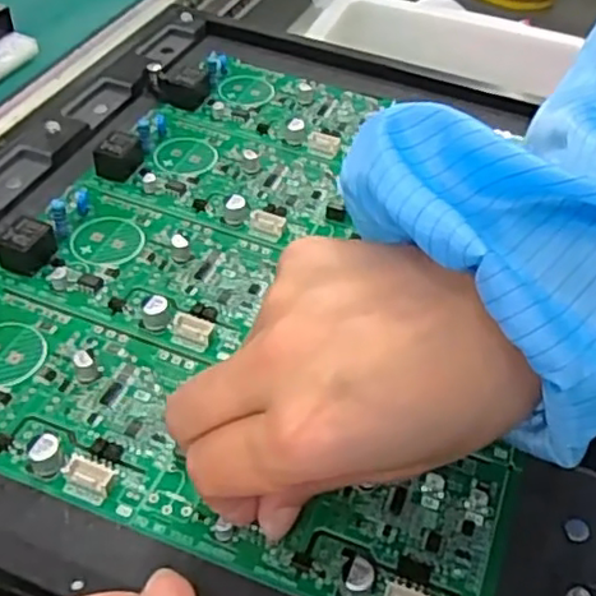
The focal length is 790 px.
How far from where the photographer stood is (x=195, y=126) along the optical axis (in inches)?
16.30

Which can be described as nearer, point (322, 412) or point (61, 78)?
point (322, 412)

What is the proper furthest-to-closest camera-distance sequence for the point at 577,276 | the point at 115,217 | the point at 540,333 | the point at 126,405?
the point at 115,217 > the point at 126,405 > the point at 577,276 > the point at 540,333

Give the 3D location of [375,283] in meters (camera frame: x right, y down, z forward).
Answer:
(0.022, -0.004, 0.221)

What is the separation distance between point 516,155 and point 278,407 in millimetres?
96

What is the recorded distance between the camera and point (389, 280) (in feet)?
0.727

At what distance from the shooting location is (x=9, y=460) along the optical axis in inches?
10.94

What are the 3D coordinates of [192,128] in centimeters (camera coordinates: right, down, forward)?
(-5.6, -9.0, 41.4)

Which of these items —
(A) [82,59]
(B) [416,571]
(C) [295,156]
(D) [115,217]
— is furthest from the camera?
(A) [82,59]

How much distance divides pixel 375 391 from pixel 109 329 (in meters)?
0.149

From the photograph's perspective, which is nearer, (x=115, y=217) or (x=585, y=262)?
(x=585, y=262)

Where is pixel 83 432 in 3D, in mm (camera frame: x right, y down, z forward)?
(-75, 47, 286)

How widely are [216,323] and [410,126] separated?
0.129 meters

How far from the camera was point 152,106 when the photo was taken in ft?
1.404

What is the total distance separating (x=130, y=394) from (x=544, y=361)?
164 mm

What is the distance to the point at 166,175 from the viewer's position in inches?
15.06

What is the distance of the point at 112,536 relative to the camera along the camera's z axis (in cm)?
26.1

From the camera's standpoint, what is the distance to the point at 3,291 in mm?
330

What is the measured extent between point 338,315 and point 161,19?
12.91 inches

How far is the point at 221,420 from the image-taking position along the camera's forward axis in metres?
0.224

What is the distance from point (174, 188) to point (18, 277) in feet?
0.271

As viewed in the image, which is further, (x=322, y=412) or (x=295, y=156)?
(x=295, y=156)

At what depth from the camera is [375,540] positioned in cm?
26.2
